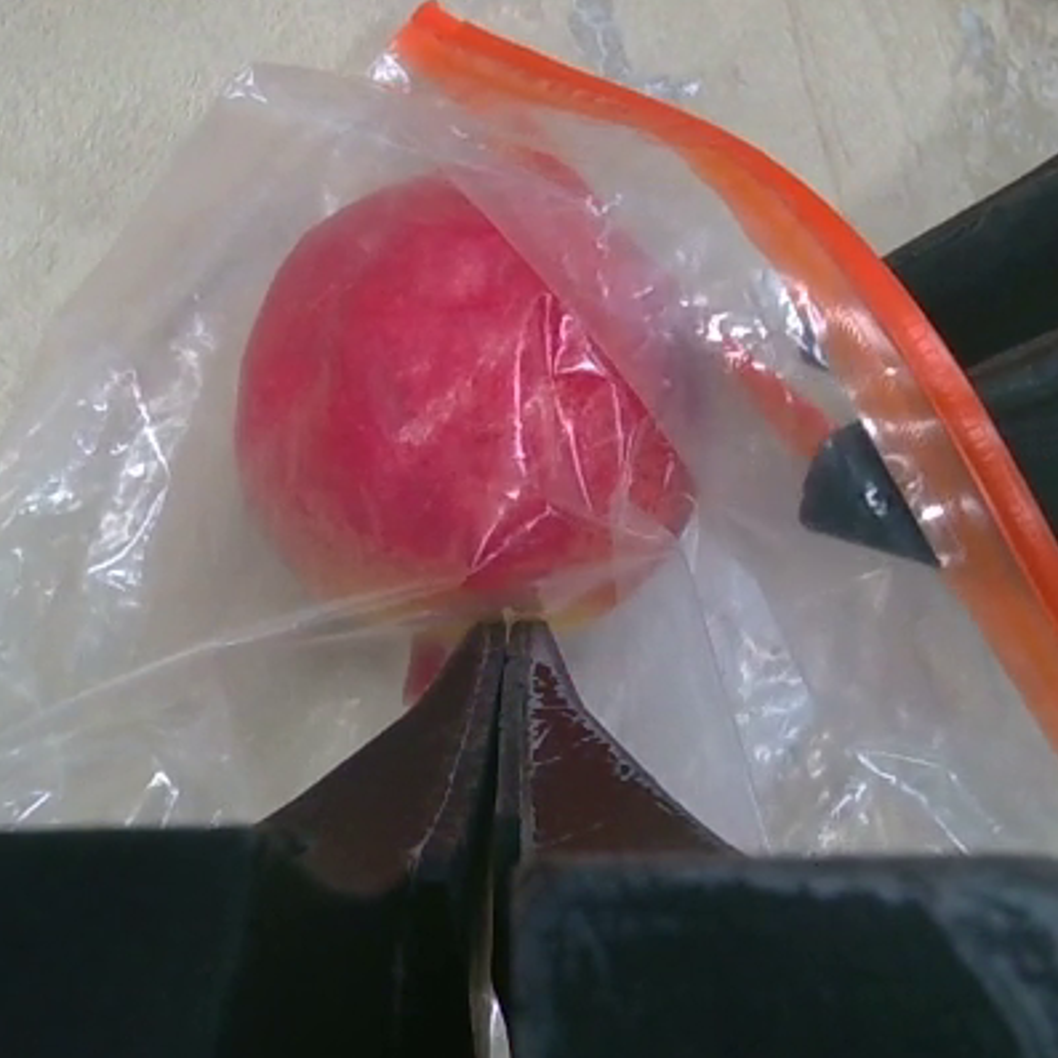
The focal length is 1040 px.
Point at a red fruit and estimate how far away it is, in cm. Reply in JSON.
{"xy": [449, 454], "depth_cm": 13.7}
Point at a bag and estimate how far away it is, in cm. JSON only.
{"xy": [454, 339], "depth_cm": 14.0}
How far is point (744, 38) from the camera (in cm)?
24.5
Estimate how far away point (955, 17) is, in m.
0.275
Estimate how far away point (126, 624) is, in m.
0.174
